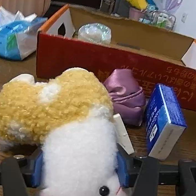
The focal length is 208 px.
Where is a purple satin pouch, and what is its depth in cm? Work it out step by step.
Position in the image: (124, 94)
Endpoints: (116, 69), (138, 126)
Apparent size = √((138 - 116)² + (126 - 69)²) = 61 px
Actual size ≈ 7.4 cm
Distance from the camera = focal length × actual size / apparent size = 208 × 7.4 / 61 = 25.2 cm
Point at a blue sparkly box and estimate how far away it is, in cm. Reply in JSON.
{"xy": [162, 116], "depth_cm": 19.4}
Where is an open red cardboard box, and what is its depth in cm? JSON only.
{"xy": [110, 61], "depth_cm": 27.1}
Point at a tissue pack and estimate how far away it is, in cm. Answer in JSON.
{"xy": [2, 36], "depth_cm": 32.3}
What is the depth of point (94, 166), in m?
0.11
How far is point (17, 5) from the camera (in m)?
0.42
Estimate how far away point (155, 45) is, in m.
0.47
